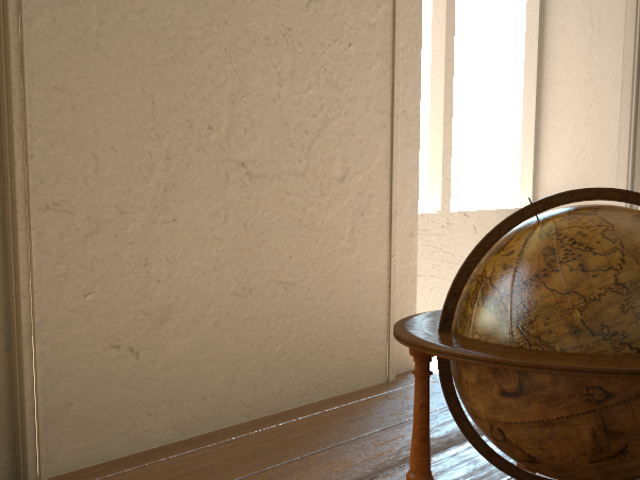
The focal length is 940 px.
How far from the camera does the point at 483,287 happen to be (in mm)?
2974

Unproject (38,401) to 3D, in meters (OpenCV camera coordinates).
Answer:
(-1.37, 0.78, 4.46)

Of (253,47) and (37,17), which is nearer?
(37,17)

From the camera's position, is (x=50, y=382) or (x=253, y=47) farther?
(x=253, y=47)

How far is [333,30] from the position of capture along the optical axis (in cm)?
618

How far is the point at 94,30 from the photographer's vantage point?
15.4ft

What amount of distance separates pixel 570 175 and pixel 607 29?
1.54 m

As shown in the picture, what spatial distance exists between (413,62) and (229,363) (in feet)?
9.27

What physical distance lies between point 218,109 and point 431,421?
2.26m

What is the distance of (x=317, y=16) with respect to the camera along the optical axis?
19.8ft

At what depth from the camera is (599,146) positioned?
10355 mm

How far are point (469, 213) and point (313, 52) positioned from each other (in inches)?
160

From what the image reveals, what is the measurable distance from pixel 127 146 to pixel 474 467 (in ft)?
8.00

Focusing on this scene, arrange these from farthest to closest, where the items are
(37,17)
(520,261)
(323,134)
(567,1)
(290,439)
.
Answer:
(567,1)
(323,134)
(290,439)
(37,17)
(520,261)

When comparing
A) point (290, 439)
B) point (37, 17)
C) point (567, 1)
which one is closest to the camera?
point (37, 17)

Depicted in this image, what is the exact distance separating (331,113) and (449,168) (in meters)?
3.35

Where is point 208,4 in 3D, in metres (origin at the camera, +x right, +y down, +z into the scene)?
(-0.62, -1.29, 5.30)

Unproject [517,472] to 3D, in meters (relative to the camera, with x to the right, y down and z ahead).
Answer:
(0.65, 0.77, 3.13)

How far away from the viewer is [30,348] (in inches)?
174

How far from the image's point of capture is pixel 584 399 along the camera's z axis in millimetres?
2718

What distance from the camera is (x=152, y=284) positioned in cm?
504

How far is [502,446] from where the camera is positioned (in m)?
3.01

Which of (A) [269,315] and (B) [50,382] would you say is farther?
(A) [269,315]
